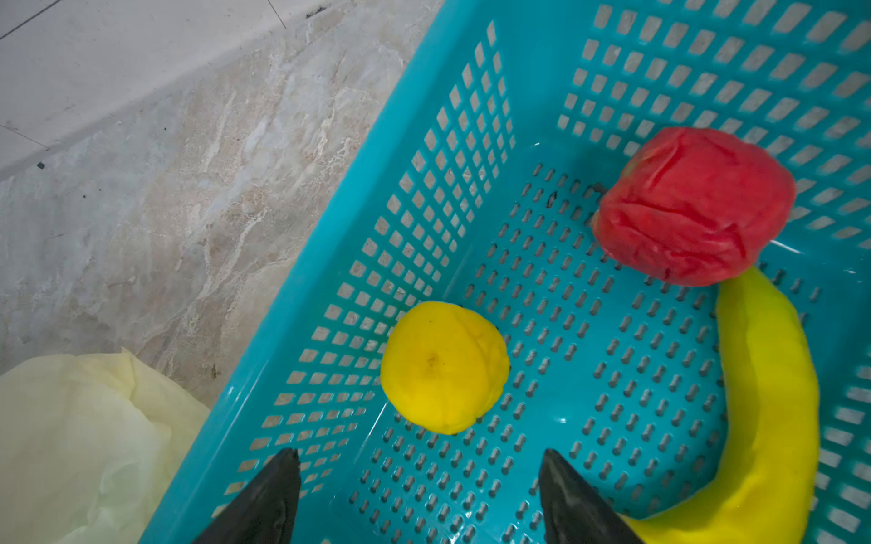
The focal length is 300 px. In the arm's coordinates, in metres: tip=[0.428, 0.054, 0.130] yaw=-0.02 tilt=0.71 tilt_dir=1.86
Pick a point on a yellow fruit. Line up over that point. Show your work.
Yellow fruit: pixel (446, 356)
Where the gripper would land: (448, 424)
Gap right in the image ≈ 0.000 m
Gap up in the image ≈ 0.030 m
Image right, in the arm's axes = (cos(yaw), sin(yaw)) = (cos(-0.02), sin(-0.02)) = (1.000, -0.020)
Image up, in the arm's axes = (-sin(yaw), cos(yaw)) = (0.020, 1.000)
Move = gap right * image right + gap up * image up = 0.000 * (1.000, -0.020) + 0.030 * (0.020, 1.000) = (0.001, 0.030) m
Goal = tip + move = (0.428, 0.054) + (0.001, 0.030) = (0.429, 0.084) m
Distance to move = sqrt(0.001^2 + 0.030^2) = 0.030 m
Lined up before moving (within 0.02 m)? 0.030 >= 0.02, so no
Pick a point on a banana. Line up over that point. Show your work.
Banana: pixel (751, 507)
Where the gripper would land: (448, 424)
Gap right in the image ≈ 0.132 m
Gap up in the image ≈ -0.032 m
Image right, in the arm's axes = (cos(yaw), sin(yaw)) = (cos(-0.02), sin(-0.02)) = (1.000, -0.020)
Image up, in the arm's axes = (-sin(yaw), cos(yaw)) = (0.020, 1.000)
Move = gap right * image right + gap up * image up = 0.132 * (1.000, -0.020) + (-0.032) * (0.020, 1.000) = (0.131, -0.035) m
Goal = tip + move = (0.428, 0.054) + (0.131, -0.035) = (0.559, 0.019) m
Distance to move = sqrt(0.131^2 + (-0.035)^2) = 0.136 m
Lined up before moving (within 0.02 m)? 0.136 >= 0.02, so no
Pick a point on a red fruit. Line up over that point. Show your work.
Red fruit: pixel (697, 205)
Where the gripper would land: (448, 424)
Gap right in the image ≈ 0.110 m
Gap up in the image ≈ 0.088 m
Image right, in the arm's axes = (cos(yaw), sin(yaw)) = (cos(-0.02), sin(-0.02)) = (1.000, -0.020)
Image up, in the arm's axes = (-sin(yaw), cos(yaw)) = (0.020, 1.000)
Move = gap right * image right + gap up * image up = 0.110 * (1.000, -0.020) + 0.088 * (0.020, 1.000) = (0.112, 0.086) m
Goal = tip + move = (0.428, 0.054) + (0.112, 0.086) = (0.540, 0.140) m
Distance to move = sqrt(0.112^2 + 0.086^2) = 0.141 m
Lined up before moving (within 0.02 m)? 0.141 >= 0.02, so no
